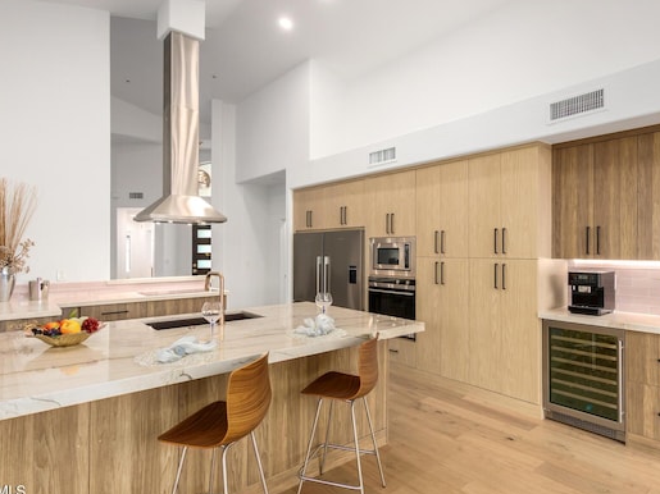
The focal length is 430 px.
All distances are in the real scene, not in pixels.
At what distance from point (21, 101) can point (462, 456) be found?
16.8 feet

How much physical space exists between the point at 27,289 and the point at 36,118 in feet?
5.70

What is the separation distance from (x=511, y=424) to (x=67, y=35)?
5678 millimetres

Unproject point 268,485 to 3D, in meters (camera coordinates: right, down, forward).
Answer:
(-0.34, 1.32, 2.38)

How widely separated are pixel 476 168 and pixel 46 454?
357 cm

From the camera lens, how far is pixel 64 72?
456 centimetres

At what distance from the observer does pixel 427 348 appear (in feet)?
14.0

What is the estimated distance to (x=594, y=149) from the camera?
3332 millimetres

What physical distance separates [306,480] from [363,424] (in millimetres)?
614

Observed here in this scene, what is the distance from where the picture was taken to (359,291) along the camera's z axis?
504cm

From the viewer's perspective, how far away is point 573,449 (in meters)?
2.85

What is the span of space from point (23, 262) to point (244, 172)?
3.67 m

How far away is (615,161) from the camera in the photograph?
322 centimetres

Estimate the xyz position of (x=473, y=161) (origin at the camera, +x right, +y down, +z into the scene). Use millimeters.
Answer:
(1317, -780, 3844)

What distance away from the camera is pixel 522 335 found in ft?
11.5

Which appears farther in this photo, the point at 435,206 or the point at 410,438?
the point at 435,206

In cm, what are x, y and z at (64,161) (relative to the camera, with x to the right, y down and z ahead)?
(-277, -89, 457)

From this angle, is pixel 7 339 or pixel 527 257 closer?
pixel 7 339

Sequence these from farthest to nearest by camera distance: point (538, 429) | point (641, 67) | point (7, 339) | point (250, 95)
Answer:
point (250, 95) → point (538, 429) → point (641, 67) → point (7, 339)

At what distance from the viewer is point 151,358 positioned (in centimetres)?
185

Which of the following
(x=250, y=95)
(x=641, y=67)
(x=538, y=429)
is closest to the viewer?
(x=641, y=67)

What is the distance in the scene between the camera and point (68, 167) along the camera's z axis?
459cm

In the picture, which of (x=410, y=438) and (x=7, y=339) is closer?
(x=7, y=339)
